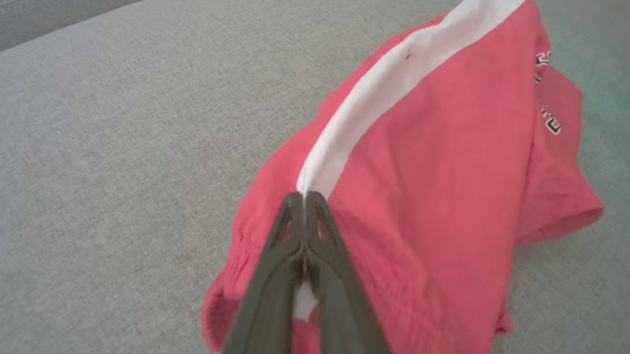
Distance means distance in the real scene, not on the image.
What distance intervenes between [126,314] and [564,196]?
0.206 meters

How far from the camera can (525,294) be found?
170 millimetres

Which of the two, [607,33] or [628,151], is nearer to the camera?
[628,151]

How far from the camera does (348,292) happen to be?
68mm

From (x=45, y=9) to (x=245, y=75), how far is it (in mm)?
312

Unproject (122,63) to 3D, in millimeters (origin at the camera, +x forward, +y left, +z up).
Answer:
(215, 140, 83)

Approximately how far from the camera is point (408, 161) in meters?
0.139

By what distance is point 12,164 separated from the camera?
0.164 meters

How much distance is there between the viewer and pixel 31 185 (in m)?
0.159

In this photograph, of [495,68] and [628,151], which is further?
[628,151]

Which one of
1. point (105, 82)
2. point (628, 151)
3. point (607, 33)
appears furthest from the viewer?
point (607, 33)

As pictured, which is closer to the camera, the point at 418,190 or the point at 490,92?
the point at 418,190

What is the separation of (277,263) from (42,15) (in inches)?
17.66

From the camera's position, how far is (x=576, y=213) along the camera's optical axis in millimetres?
141

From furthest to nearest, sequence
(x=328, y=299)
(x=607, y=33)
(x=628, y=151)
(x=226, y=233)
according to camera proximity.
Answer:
1. (x=607, y=33)
2. (x=628, y=151)
3. (x=226, y=233)
4. (x=328, y=299)

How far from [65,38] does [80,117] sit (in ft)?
0.336

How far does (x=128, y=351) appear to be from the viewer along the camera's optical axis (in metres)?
0.128

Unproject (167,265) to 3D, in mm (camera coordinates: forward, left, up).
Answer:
(147, 72, -43)

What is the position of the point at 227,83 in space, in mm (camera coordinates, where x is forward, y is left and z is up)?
(209, 60, 64)

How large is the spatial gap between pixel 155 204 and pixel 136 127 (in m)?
0.057

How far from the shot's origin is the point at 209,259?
5.92 inches

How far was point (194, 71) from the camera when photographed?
213 millimetres

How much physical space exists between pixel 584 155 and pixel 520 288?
4.92 inches
